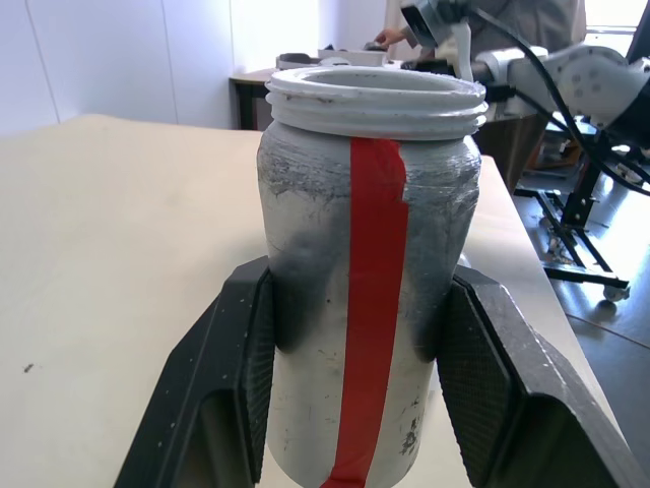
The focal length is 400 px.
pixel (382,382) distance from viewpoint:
0.083 m
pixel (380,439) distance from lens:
0.091 m
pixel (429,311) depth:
0.079 m
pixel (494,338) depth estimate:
0.067 m
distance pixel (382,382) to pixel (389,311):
0.018 m
